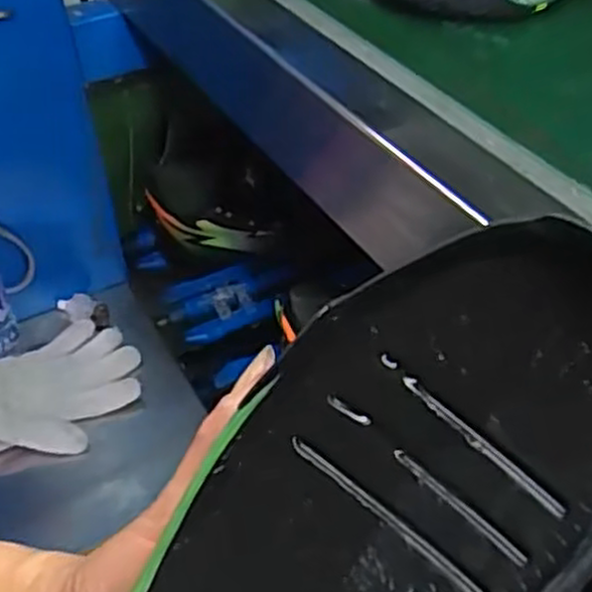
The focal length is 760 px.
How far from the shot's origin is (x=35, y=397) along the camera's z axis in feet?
2.316

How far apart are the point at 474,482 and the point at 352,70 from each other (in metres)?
0.278

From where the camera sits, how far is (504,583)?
0.194 metres

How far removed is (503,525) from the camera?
0.198 meters

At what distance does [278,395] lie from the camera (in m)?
0.230

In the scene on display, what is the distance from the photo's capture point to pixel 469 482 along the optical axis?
0.206 metres

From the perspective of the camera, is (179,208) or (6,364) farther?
(179,208)

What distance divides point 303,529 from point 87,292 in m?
0.647

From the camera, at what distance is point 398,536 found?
21.4 centimetres

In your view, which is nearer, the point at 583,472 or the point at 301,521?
the point at 583,472

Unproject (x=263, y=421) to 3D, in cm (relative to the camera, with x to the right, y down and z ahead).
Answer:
(-1.0, 3.8, 23.2)

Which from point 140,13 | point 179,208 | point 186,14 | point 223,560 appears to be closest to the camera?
point 223,560

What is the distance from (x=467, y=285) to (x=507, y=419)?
0.120 feet

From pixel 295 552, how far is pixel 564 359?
0.311ft

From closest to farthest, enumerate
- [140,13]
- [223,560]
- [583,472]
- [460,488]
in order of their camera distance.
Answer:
[583,472], [460,488], [223,560], [140,13]

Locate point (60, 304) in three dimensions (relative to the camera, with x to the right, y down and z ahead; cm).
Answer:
(-25.1, 0.9, 80.8)

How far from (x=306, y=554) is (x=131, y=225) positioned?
0.697 metres

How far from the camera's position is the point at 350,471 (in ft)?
0.739

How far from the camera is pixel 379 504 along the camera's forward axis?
0.718 ft

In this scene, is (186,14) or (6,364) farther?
(6,364)

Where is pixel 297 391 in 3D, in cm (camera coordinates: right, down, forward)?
(0.0, 2.9, 23.0)

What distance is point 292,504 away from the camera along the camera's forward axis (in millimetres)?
228

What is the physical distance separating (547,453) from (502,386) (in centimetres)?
2.0
